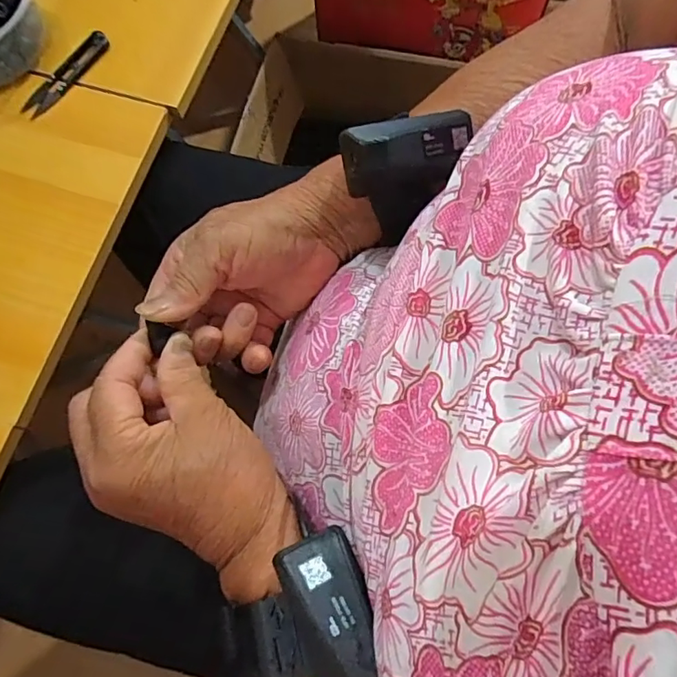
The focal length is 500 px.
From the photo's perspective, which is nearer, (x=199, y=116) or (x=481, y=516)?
(x=481, y=516)

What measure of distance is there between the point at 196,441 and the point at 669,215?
207 mm

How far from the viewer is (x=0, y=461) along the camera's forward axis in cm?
37.5

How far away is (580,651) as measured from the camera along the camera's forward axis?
125mm

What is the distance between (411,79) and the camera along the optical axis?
0.828 meters

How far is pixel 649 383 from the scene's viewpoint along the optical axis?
0.419ft

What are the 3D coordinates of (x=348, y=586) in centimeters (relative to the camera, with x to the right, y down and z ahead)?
(0.4, 10.2, 20.7)

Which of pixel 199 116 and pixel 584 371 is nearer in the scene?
pixel 584 371

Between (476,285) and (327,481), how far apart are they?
127 mm

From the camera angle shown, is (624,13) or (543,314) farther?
(624,13)

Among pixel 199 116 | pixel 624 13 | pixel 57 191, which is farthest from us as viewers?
pixel 199 116

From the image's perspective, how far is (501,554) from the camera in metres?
0.144

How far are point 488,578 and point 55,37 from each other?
0.571 metres

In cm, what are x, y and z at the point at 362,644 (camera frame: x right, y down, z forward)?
(0.9, 11.9, 19.5)

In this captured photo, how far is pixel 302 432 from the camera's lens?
0.869 feet

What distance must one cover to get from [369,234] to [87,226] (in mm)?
265

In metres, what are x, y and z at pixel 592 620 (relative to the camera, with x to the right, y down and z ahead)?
(0.063, 0.070, 0.124)

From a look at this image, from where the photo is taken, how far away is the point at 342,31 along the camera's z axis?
859 mm

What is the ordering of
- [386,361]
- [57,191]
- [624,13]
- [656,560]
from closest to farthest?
[656,560], [386,361], [624,13], [57,191]

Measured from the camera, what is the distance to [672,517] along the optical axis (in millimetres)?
117

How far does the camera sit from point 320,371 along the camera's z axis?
0.875 feet

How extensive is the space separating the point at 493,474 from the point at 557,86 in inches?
5.90

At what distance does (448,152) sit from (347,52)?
2.176 ft
